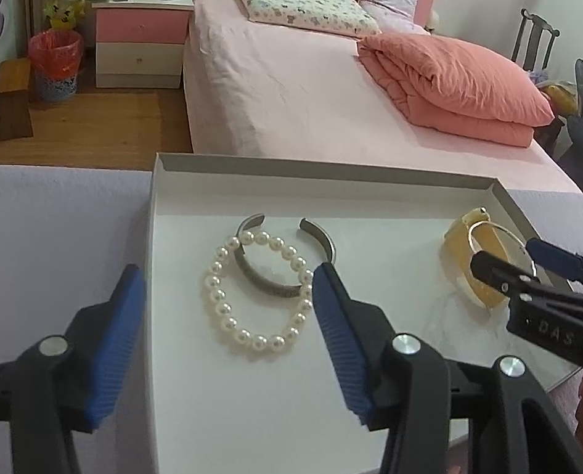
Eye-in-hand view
The camera sees the point at 482,171 at a depth of 109.9 centimeters.
The point at 61,31 and the point at 285,398 differ in depth, and the closer of them is the point at 285,398.
Out of the point at 448,400 and the point at 500,84, closest to the camera is the point at 448,400.
